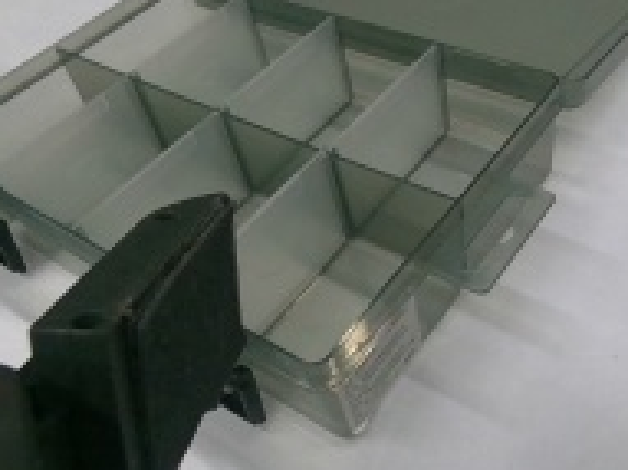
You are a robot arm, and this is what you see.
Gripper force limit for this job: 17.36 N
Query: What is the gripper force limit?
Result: The gripper force limit is 17.36 N.
Query: Compare the depth of point [586, 356] and the box at [267, 142]. Which is farther?
Result: the box at [267, 142]
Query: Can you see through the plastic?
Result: Yes, the plastic is see-through.
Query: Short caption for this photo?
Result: Open plastic organizer near a black gripper
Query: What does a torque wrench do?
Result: It tightens a fastener to a chosen torque.
Query: Ranking point [31, 175] and point [212, 93] by distance from the camera, which comes out farther?
Result: point [212, 93]
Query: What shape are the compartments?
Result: Rectangular
